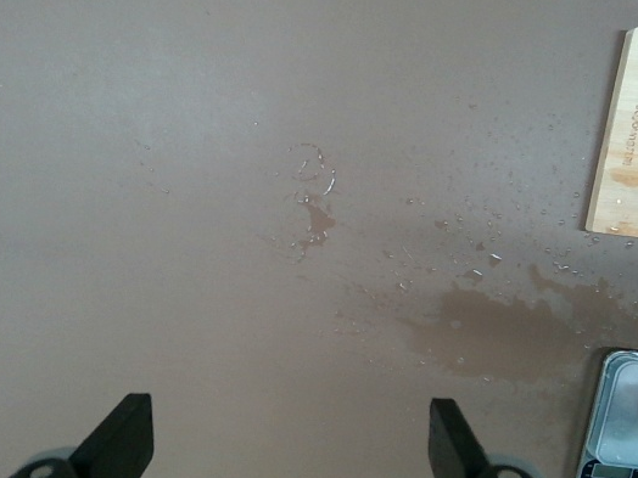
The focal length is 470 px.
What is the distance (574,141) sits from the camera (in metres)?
0.571

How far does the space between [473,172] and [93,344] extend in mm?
526

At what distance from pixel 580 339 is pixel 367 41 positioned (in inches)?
18.33

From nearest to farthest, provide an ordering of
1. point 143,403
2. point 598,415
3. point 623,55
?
point 143,403 → point 623,55 → point 598,415

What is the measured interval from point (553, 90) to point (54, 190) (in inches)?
24.16

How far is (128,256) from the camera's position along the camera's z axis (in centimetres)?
58.6

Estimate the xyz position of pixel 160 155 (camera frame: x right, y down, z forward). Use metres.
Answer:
(-0.191, -0.101, 0.567)

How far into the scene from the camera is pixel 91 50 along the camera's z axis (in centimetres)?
54.8

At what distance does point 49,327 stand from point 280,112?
1.313ft

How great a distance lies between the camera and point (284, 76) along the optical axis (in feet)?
1.823

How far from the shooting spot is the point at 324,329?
23.79 inches

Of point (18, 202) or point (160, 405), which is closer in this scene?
point (18, 202)

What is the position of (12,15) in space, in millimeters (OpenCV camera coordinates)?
(-350, -256, 541)

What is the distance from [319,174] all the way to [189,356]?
0.943 ft

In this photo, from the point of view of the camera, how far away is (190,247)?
1.921 feet

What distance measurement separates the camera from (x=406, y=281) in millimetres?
596

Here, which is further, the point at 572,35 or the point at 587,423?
the point at 587,423

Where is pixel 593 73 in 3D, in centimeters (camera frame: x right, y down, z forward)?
(32.7, -19.8, 55.9)

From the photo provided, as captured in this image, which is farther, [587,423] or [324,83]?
[587,423]

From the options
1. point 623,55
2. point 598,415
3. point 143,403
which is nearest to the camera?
point 143,403

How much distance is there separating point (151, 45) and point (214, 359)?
1.279 ft

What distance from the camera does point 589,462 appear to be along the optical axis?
24.04 inches

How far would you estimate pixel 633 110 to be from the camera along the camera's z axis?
0.555m
